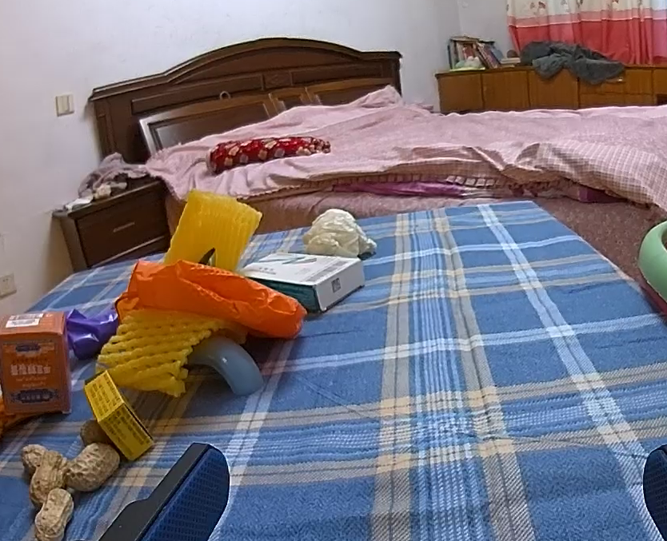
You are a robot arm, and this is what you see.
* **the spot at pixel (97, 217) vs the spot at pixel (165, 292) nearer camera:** the spot at pixel (165, 292)
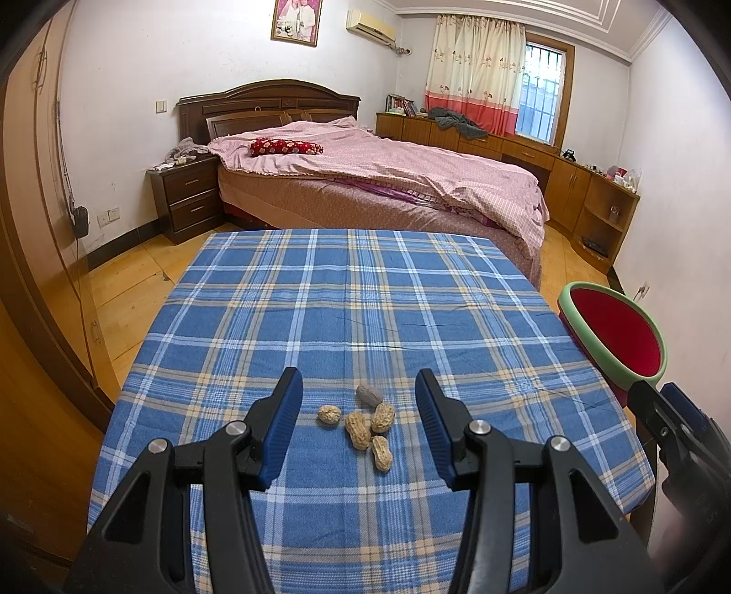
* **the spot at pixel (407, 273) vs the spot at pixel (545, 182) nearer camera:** the spot at pixel (407, 273)
